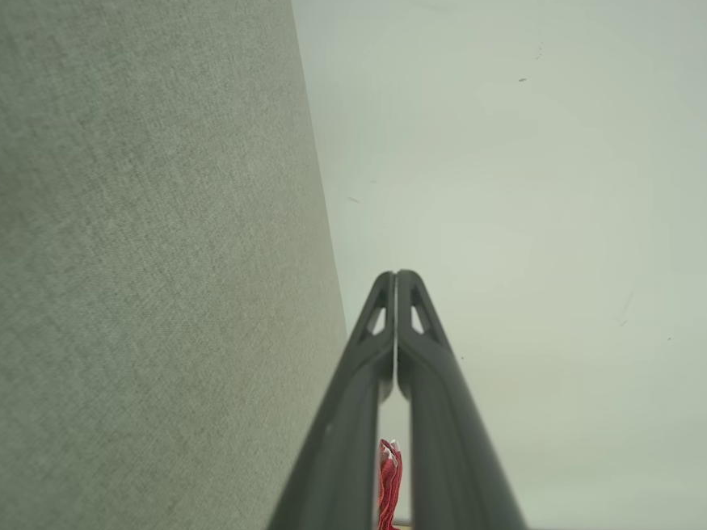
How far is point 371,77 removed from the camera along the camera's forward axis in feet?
1.751

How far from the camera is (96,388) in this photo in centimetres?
16.2

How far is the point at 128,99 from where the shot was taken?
0.568ft

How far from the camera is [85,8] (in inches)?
5.94

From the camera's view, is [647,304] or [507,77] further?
[647,304]

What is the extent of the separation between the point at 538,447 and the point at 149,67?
87.8 cm

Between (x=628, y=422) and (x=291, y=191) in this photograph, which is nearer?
(x=291, y=191)

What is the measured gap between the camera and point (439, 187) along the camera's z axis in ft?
1.991

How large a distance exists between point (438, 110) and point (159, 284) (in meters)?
0.473

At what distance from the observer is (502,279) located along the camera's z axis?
0.661 m

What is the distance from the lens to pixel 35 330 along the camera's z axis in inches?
5.44

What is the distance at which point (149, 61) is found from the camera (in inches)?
7.27

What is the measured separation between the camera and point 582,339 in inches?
25.20

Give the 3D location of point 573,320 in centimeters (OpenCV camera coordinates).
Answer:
(38.9, 9.8, 64.6)

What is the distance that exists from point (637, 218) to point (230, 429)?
0.641 meters

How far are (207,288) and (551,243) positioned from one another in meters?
0.564

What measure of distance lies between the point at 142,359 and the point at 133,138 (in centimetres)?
9.9

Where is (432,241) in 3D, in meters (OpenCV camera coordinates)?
(0.137, -0.041, 0.655)

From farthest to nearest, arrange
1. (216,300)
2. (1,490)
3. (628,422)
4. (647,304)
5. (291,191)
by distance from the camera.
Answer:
(628,422) → (647,304) → (291,191) → (216,300) → (1,490)

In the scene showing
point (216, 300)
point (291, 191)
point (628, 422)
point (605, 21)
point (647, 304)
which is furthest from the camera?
point (628, 422)

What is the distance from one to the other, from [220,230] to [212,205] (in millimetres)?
17

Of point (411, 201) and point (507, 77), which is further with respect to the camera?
point (411, 201)

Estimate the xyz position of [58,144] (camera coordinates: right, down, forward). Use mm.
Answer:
(-104, -43, 144)
